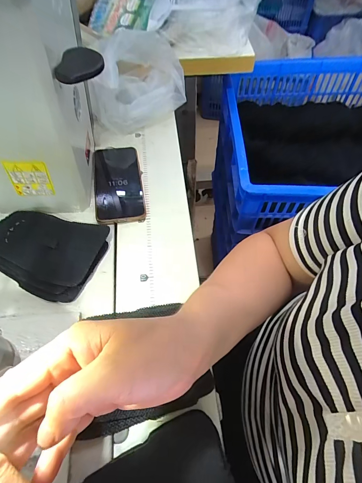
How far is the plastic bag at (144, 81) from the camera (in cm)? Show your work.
Edges: (132, 29), (132, 133)
Actual size ≈ 19.3 cm
Size in pixels = 133 - 29 = 104 px
Focal length ≈ 290 px
Depth = focal length · actual size / size in pixels = 290 · 19.3 / 104 = 53.8 cm
